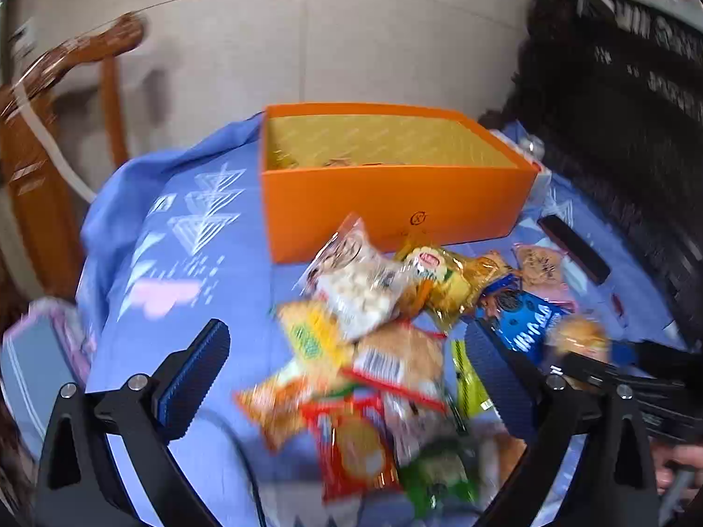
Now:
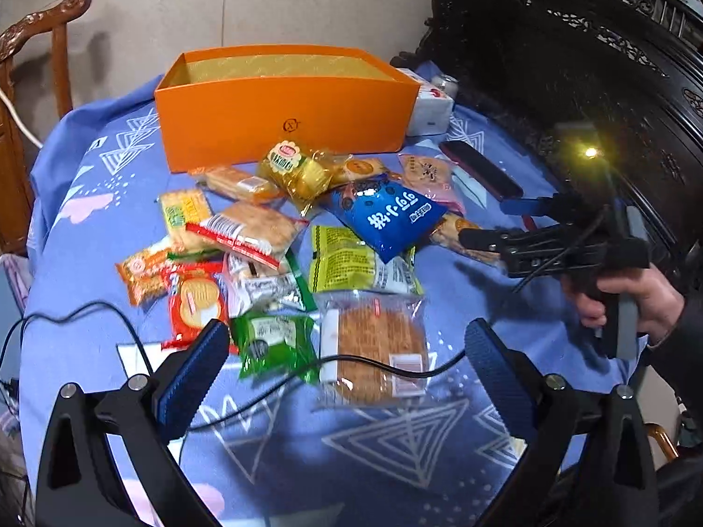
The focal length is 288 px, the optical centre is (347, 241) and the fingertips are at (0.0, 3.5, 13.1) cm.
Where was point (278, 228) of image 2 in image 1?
[432, 359]
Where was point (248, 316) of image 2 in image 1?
[418, 460]
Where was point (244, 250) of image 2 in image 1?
[412, 397]
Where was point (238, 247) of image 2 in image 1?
[405, 393]
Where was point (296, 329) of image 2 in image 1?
[462, 463]
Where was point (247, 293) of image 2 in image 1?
[415, 438]
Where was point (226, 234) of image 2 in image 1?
[390, 379]
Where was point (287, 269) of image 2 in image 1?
[448, 405]
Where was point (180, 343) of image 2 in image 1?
[341, 494]
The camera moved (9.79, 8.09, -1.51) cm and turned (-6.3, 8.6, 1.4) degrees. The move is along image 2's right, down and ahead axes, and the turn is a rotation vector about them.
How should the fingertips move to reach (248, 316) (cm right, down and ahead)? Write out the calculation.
In image 1: (418, 460)
Lens distortion: too large to triangulate
Depth by eye ≈ 19.0 cm
Right of the camera ≈ -6.9 cm
Down from the camera ≈ 5.3 cm
From the fingertips = (right, down, depth) - fingertips = (-6.9, 5.3, 19.0) - (0.0, 3.5, 13.1) = (-6.9, 1.8, 5.9) cm
Between the fingers? no
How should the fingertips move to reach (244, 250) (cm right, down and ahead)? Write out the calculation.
In image 1: (412, 397)
Lens distortion: too large to triangulate
Depth by eye ≈ 20.6 cm
Right of the camera ≈ -7.7 cm
Down from the camera ≈ 0.7 cm
From the fingertips = (right, down, depth) - fingertips = (-7.7, 0.7, 20.6) - (0.0, 3.5, 13.1) = (-7.7, -2.8, 7.5) cm
Between the fingers? no
